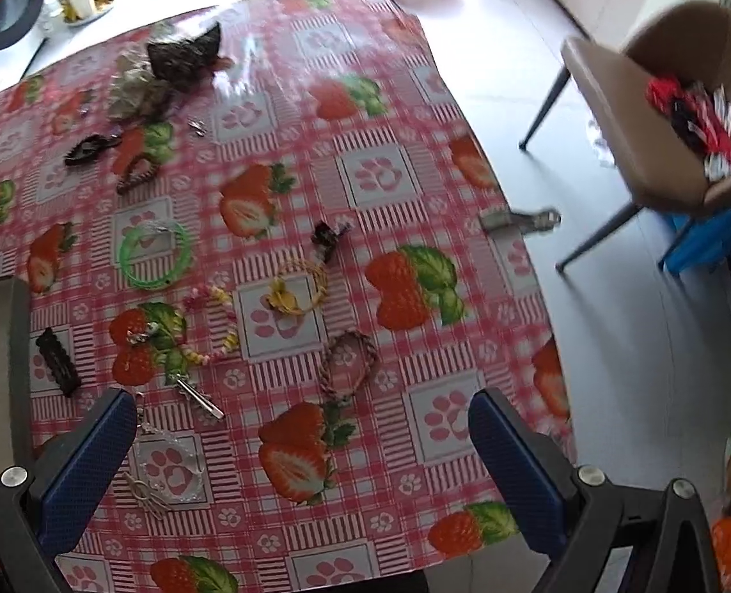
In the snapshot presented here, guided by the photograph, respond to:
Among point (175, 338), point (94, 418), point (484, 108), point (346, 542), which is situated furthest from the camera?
point (484, 108)

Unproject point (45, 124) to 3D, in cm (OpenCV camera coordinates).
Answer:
(-46.8, -25.9, 40.0)

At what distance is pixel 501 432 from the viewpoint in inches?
3.80

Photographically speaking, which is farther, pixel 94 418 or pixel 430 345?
pixel 430 345

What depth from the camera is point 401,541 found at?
0.960 feet

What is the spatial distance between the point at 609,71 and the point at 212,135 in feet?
2.902

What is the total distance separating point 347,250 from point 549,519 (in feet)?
1.032

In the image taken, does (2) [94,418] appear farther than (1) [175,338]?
No

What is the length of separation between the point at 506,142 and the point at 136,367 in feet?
3.830

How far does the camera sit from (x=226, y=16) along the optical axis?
47.3 centimetres

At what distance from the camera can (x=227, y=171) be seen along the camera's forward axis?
38.5 centimetres

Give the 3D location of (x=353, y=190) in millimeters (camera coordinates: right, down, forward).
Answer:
(-11, -106, 386)

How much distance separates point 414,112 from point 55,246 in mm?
449

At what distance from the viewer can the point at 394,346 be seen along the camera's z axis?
343 mm

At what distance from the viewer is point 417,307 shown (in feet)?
1.165

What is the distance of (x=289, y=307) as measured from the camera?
1.126ft

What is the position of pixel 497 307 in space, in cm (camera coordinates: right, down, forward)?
(12.6, 1.1, 36.2)

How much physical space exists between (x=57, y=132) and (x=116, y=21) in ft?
5.257

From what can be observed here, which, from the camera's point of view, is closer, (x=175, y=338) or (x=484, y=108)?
(x=175, y=338)

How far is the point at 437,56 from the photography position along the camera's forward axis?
1221 millimetres

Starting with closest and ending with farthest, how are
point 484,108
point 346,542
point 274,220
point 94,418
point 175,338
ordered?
point 94,418 → point 346,542 → point 175,338 → point 274,220 → point 484,108

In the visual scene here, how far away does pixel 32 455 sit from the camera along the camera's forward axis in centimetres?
27.1

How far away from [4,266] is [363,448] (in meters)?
0.469
